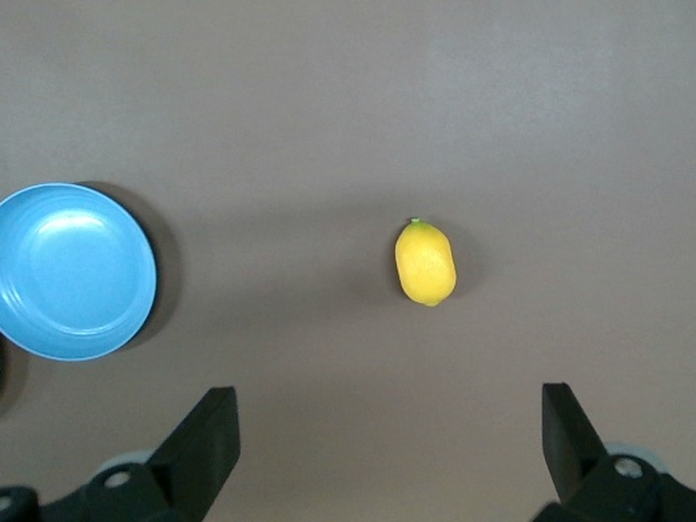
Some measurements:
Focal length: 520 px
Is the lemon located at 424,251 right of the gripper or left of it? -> right
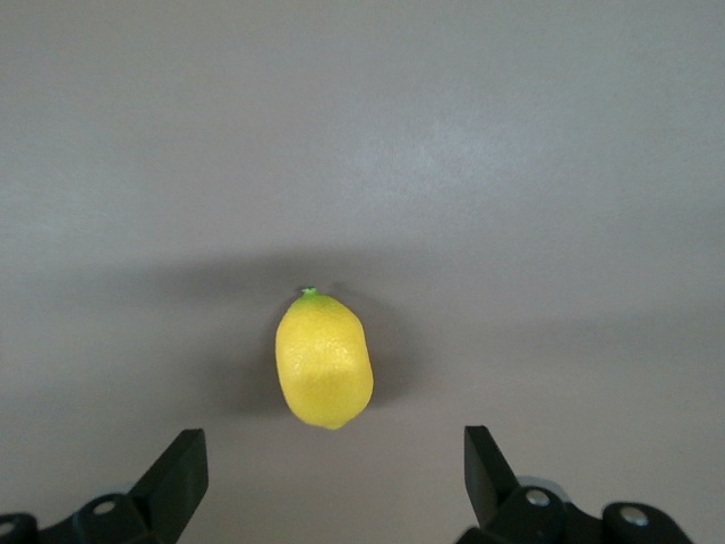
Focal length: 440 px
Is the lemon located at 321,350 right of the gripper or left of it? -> left
